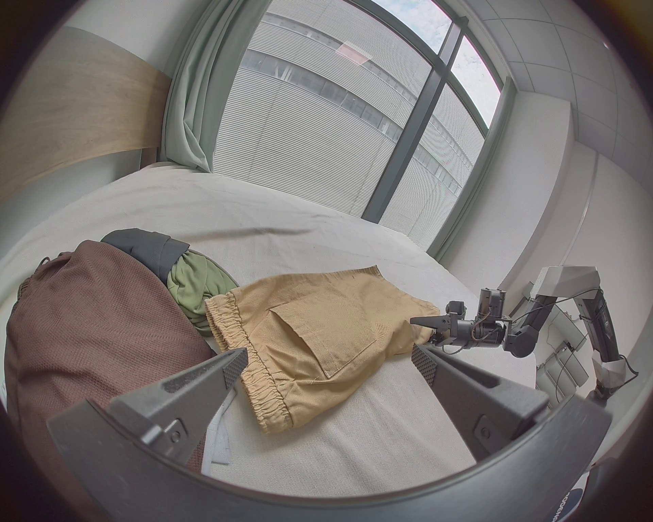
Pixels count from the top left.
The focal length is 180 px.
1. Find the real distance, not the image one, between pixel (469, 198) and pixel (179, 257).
233.4cm
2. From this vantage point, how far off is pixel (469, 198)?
153.7cm
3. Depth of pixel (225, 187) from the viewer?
69.7cm
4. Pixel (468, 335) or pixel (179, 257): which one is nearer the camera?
pixel (179, 257)
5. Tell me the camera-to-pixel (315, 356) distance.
17.3cm
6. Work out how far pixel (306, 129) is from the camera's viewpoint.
95.4cm
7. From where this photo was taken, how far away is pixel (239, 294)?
18.6cm
